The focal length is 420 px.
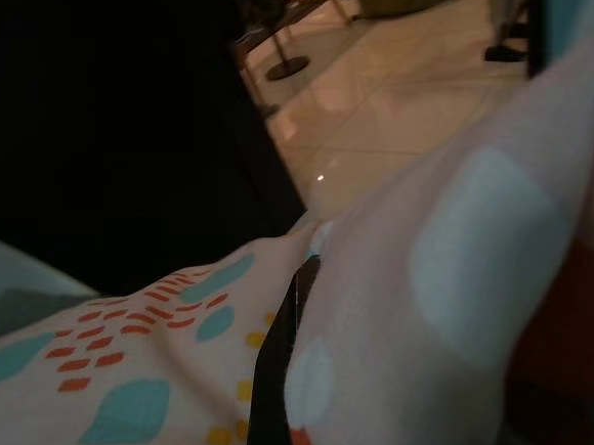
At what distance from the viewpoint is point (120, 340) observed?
124mm

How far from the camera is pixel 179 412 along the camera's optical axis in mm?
93

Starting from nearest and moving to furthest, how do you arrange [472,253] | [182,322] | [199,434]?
[472,253] → [199,434] → [182,322]

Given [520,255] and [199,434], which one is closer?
[520,255]

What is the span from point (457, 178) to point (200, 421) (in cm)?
7.4

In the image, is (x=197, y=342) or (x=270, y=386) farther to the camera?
(x=197, y=342)

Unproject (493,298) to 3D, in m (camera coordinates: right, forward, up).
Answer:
(0.024, 0.050, -0.009)

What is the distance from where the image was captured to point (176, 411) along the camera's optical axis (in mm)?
94

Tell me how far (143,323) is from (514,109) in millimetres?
117

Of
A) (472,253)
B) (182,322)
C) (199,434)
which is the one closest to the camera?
(472,253)

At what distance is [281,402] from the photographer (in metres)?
0.061

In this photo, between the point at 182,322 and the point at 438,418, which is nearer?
the point at 438,418

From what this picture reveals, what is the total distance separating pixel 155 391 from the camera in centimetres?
9.9

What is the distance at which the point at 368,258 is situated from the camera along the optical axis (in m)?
0.059

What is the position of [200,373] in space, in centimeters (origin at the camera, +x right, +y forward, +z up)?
(-2.3, 10.2, -3.6)

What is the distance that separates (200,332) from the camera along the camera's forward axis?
0.115m

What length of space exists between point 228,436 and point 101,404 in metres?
0.034

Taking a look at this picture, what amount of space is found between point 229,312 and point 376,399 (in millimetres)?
73

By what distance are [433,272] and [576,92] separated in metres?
0.027

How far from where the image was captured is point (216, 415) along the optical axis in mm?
92

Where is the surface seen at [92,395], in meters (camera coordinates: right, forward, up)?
(-0.051, 0.106, -0.043)

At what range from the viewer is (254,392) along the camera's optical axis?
0.067 m
